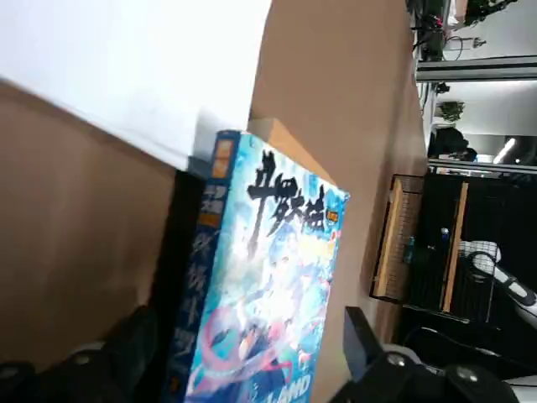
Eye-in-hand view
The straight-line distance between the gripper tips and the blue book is 2 centimetres.
